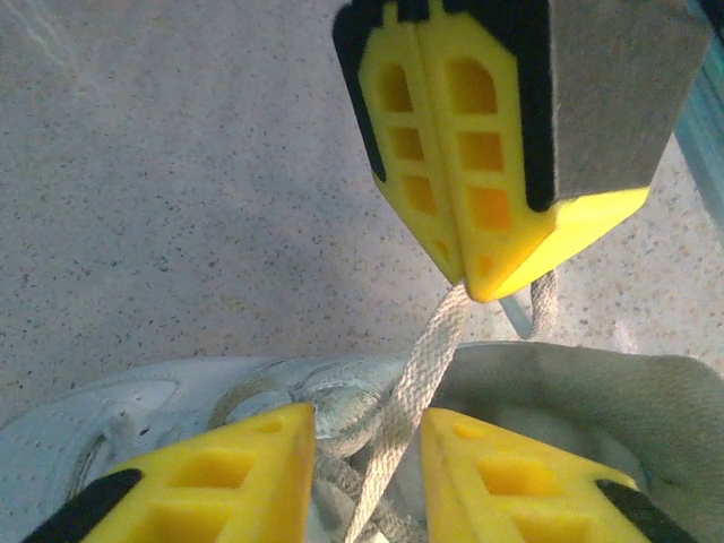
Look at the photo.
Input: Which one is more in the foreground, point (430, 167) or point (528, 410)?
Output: I'd say point (430, 167).
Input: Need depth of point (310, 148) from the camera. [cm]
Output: Close to 30.8 cm.
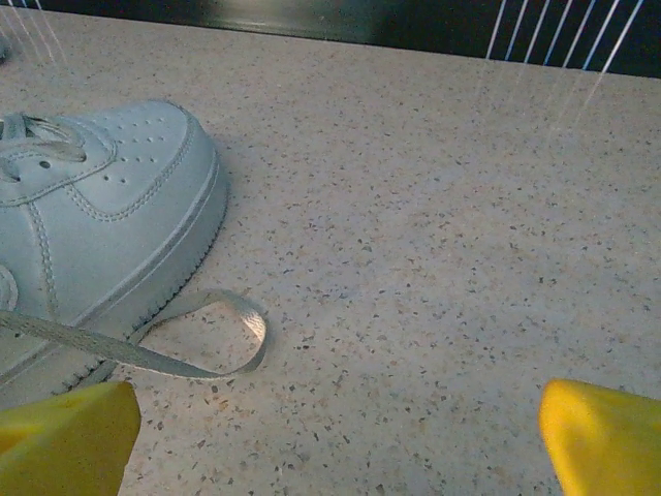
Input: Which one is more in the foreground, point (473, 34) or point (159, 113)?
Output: I'd say point (159, 113).
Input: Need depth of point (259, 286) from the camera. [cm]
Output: Close to 20.9 cm.
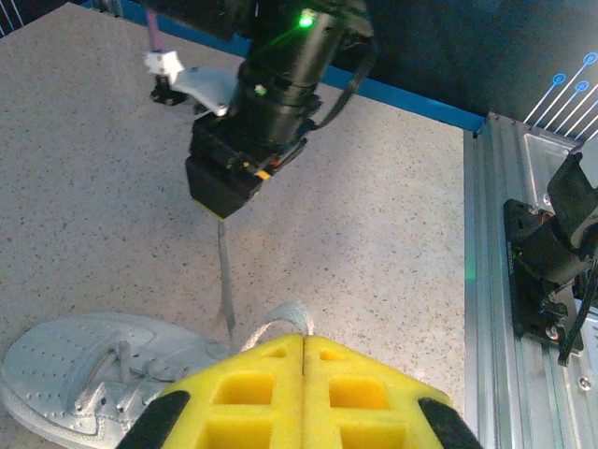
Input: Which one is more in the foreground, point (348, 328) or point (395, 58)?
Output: I'd say point (348, 328).
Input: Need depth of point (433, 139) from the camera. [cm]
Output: Close to 55.9 cm.
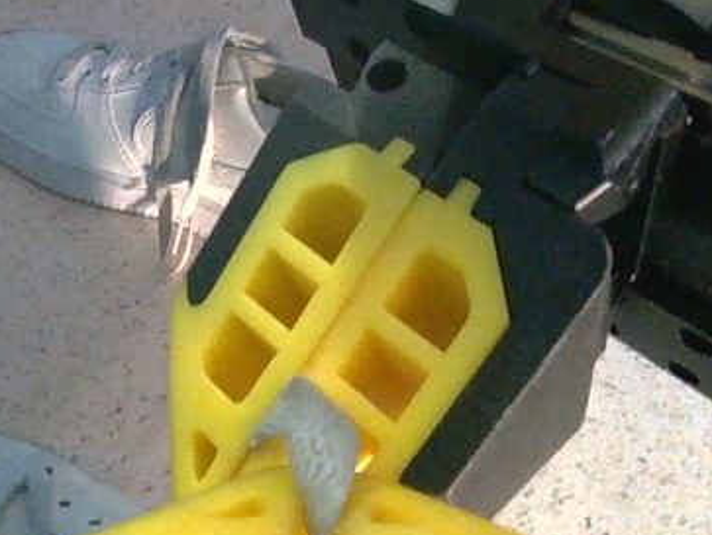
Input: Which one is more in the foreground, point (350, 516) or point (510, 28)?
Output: I'd say point (350, 516).
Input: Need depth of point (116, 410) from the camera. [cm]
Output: Close to 34.8 cm.
